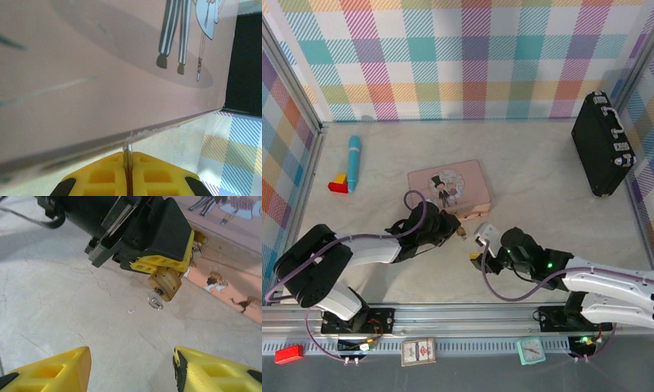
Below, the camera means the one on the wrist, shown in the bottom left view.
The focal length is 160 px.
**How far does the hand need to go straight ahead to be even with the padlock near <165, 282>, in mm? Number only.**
74

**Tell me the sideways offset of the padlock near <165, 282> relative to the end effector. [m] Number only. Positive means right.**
0.032

